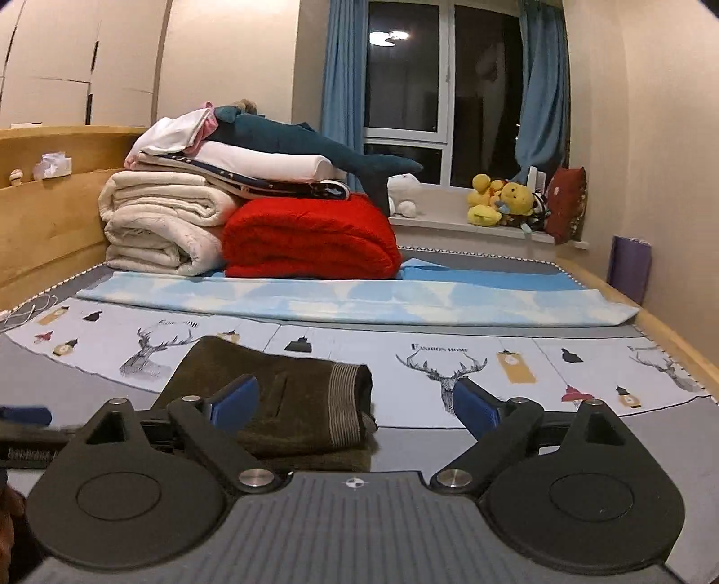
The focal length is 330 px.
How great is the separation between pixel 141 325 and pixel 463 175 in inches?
84.21

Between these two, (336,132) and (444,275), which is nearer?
(444,275)

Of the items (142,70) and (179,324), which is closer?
(179,324)

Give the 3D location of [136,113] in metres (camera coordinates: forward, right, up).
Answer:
(1.236, -1.131, 0.962)

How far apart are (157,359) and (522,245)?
149.3cm

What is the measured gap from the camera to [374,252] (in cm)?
99.4

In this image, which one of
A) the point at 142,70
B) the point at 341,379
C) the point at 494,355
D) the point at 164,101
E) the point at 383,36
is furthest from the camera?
the point at 383,36

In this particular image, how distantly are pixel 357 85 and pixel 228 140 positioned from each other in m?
1.10

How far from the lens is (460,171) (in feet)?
7.02

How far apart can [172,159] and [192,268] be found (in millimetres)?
420

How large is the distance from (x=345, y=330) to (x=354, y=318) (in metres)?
0.05

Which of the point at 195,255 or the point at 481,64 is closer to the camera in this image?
the point at 195,255

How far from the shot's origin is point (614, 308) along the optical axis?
2.819 feet

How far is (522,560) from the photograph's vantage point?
0.04 metres

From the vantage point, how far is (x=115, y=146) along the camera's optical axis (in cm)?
108.7

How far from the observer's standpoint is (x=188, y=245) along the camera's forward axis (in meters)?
0.98

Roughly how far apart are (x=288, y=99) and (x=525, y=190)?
3.900 feet

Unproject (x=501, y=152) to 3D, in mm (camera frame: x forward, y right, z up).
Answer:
(1995, 984, 1031)

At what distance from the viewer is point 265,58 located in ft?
4.03

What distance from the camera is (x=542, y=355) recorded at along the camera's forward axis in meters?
0.66

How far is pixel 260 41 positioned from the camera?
1193mm

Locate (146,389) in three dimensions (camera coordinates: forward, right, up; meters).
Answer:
(0.491, -0.372, -0.153)

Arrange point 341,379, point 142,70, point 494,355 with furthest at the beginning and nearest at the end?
point 142,70
point 494,355
point 341,379
